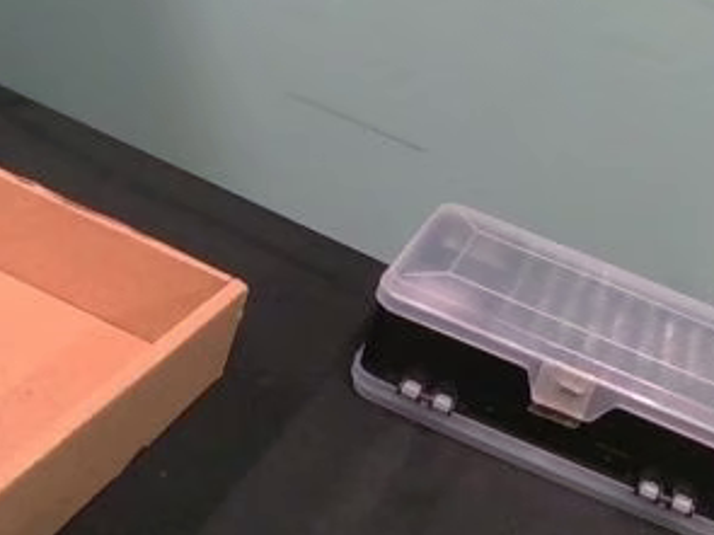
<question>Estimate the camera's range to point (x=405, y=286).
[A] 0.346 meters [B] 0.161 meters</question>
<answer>A</answer>
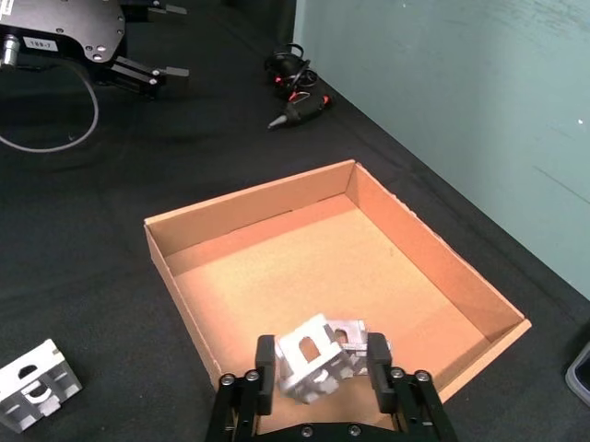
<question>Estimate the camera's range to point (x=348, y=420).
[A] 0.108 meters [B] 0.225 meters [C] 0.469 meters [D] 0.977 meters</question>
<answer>B</answer>
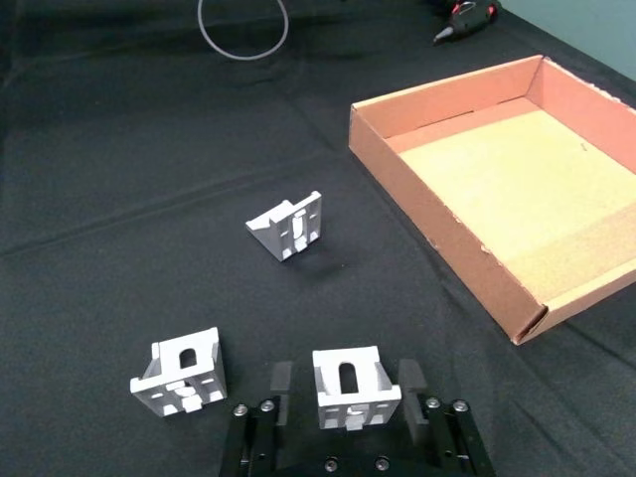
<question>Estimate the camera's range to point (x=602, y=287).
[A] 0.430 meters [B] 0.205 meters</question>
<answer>B</answer>
